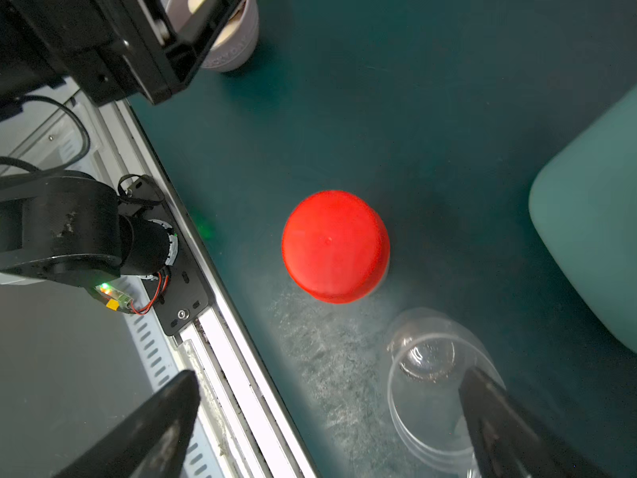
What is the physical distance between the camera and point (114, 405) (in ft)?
1.102

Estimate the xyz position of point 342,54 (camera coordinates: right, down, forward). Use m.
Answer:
(0.032, -0.220, 0.337)

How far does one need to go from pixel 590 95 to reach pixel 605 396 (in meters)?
0.265

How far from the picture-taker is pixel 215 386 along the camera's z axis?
1.013ft

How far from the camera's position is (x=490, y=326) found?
0.252 metres

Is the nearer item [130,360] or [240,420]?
[240,420]

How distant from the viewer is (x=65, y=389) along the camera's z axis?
1.171 ft

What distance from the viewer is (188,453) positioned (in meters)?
0.304

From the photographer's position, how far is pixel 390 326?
275mm

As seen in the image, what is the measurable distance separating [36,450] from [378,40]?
2.105ft

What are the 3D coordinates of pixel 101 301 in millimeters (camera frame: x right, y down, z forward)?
(-267, 72, 342)

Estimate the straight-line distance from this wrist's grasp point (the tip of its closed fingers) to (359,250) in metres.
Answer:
0.084

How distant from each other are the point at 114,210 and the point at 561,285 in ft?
1.375

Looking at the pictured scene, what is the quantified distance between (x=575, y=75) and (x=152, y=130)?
52.8cm

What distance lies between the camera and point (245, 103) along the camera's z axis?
36.5 cm

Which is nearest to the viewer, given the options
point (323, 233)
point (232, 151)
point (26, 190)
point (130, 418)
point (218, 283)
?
point (130, 418)

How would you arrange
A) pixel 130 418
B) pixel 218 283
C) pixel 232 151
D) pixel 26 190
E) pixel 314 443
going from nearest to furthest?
pixel 130 418 < pixel 26 190 < pixel 314 443 < pixel 218 283 < pixel 232 151

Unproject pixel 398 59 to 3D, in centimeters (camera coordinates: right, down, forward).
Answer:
(9.7, -20.2, 31.6)

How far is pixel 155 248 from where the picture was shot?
31.1 cm

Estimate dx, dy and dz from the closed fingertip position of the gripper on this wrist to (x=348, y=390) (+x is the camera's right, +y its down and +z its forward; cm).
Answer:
(2.8, 9.6, 18.1)

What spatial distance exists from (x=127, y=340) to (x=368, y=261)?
0.341 metres

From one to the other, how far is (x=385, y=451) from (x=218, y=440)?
176mm

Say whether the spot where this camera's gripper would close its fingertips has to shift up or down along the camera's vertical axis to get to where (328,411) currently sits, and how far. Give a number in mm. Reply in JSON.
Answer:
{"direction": "down", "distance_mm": 117}

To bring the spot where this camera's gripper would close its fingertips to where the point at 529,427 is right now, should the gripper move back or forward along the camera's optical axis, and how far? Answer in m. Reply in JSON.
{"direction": "back", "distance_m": 0.029}

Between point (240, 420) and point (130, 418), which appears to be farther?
point (240, 420)

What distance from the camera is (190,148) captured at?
377 millimetres

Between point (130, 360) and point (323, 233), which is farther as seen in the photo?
point (130, 360)
